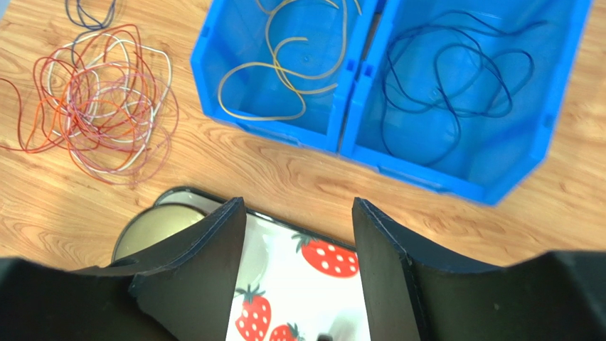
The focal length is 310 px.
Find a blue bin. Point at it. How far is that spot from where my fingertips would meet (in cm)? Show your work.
Where the fingertips would meet: at (297, 204), depth ~ 14.9 cm
Blue bin: at (436, 140), depth ~ 34.5 cm
Forward = object depth - fingertip depth = 34.5 - 14.9 = 19.6 cm
Right of the fingertips ~ 15.6 cm
Down from the fingertips ~ -4.9 cm
Total distance = sqrt(forward**2 + right**2 + down**2) = sqrt(19.6**2 + 15.6**2 + (-4.9)**2) = 25.5 cm
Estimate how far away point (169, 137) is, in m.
0.399
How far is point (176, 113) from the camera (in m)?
0.404
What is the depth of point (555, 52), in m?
0.245
